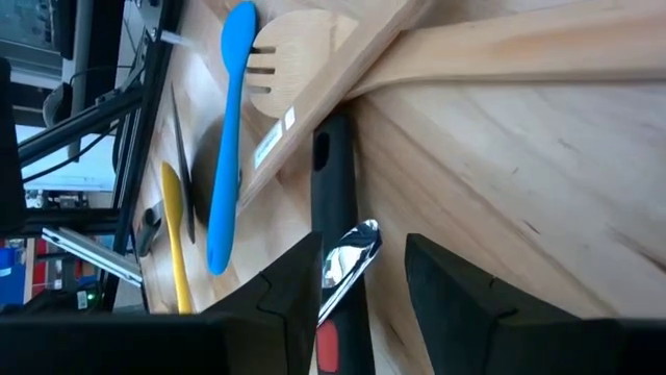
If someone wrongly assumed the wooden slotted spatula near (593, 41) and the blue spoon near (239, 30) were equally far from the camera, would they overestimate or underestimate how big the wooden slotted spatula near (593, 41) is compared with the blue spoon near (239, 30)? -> Overestimate
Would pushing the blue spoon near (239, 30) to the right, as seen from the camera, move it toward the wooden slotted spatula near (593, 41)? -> Yes
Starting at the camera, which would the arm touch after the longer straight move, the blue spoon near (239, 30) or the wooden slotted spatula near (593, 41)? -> The blue spoon
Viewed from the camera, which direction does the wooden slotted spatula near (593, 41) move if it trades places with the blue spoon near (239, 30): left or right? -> Left
